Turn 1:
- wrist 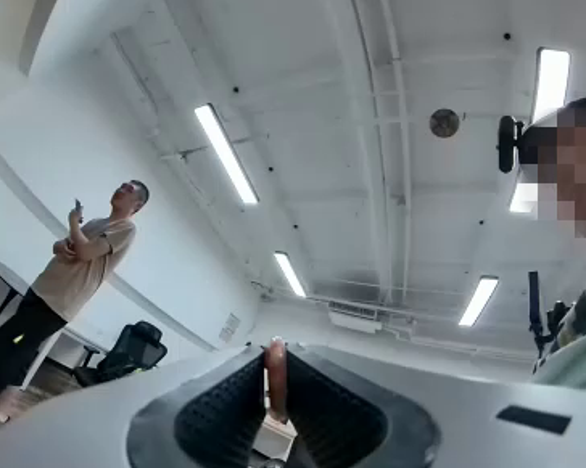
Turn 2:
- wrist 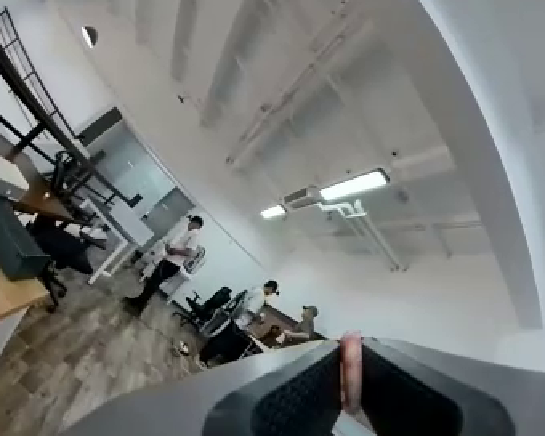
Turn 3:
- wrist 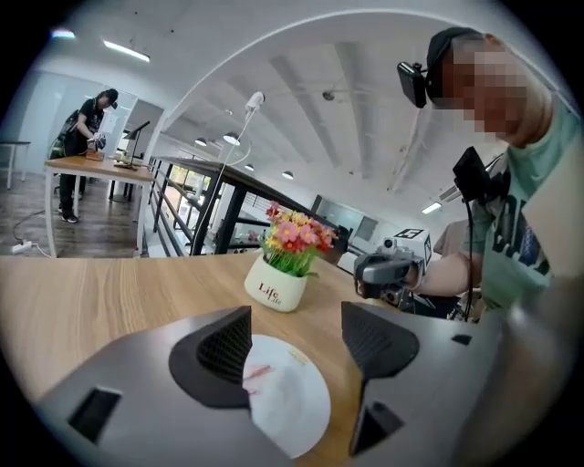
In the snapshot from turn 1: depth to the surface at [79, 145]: 7.1 ft
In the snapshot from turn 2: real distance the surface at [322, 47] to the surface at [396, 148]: 4.8 ft
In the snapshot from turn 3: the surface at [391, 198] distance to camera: 17.4 ft
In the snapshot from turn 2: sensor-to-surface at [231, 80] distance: 14.5 ft
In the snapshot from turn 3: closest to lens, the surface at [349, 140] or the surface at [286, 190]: The surface at [349, 140]
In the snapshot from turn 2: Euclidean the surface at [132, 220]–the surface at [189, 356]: 7.0 ft
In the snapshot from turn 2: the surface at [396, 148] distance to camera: 8.5 ft
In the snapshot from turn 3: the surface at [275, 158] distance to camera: 24.9 ft
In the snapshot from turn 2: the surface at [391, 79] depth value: 6.8 ft
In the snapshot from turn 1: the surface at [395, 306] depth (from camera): 14.9 ft
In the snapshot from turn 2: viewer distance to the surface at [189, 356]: 11.4 ft
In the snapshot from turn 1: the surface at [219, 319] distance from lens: 15.2 ft
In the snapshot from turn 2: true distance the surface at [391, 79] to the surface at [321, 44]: 2.9 ft
